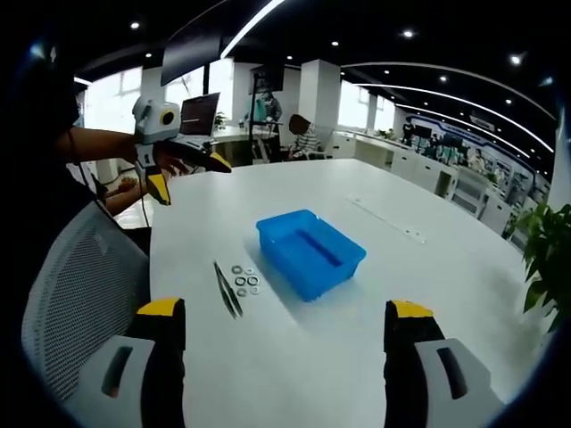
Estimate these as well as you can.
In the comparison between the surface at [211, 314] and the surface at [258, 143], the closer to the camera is the surface at [211, 314].
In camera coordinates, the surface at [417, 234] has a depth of 43.9 cm.
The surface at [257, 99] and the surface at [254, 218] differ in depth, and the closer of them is the surface at [254, 218].
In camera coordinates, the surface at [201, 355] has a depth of 16.8 cm.
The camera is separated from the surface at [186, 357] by 16.0 cm.
